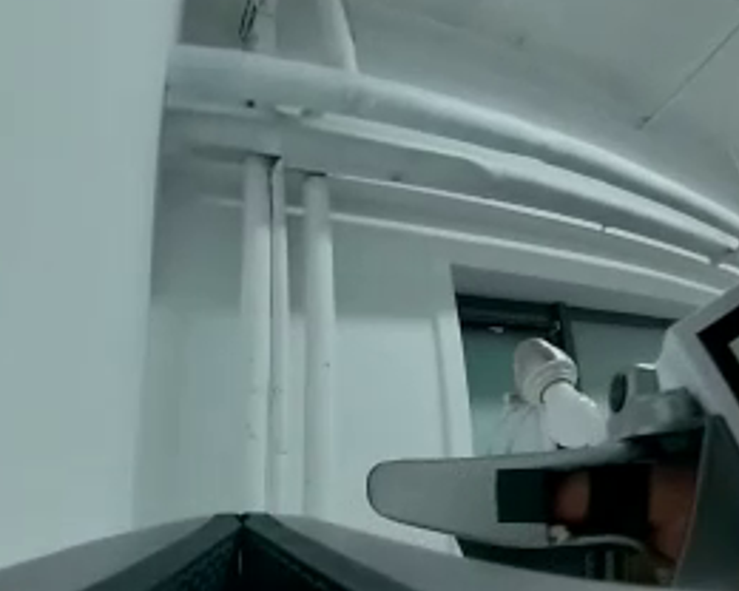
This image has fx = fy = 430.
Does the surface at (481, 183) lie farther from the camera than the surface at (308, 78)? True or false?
true
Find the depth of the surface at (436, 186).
approx. 5.0 feet
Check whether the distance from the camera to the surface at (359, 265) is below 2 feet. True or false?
false
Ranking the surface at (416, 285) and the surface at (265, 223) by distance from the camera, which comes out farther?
the surface at (416, 285)
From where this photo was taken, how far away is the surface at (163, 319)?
approx. 4.0 feet
